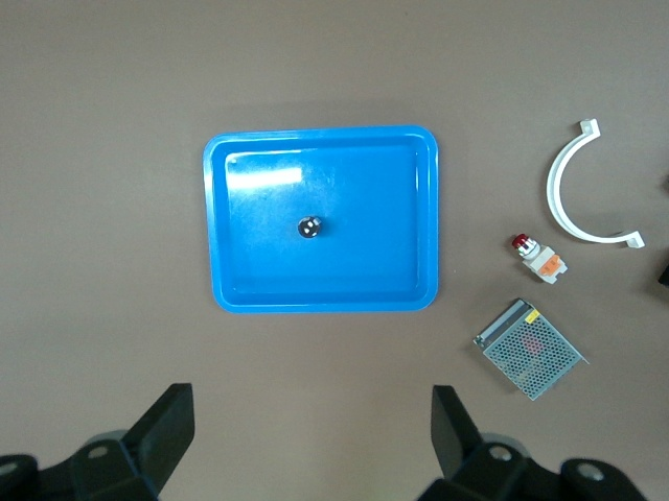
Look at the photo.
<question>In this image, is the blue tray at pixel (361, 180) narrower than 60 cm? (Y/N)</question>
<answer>Y</answer>
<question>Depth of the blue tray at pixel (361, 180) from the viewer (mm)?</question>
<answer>602 mm</answer>
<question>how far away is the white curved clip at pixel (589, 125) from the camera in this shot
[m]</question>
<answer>0.558 m</answer>
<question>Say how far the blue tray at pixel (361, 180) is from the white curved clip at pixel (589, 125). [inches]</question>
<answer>12.8 in</answer>
